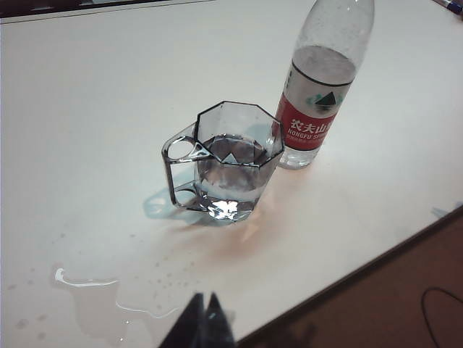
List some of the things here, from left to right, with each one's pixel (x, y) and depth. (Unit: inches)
- clear glass mug: [238, 147], 12.7 in
- plastic water bottle: [332, 42], 10.7 in

